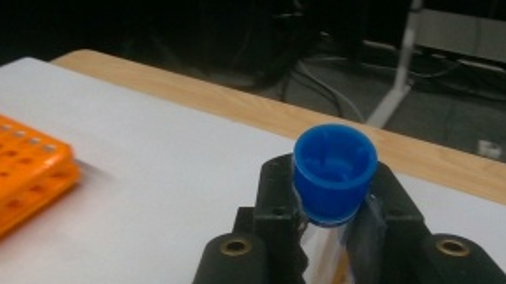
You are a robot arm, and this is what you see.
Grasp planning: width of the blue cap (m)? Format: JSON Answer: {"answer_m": 0.017}
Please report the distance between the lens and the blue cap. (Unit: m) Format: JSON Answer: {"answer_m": 0.090}
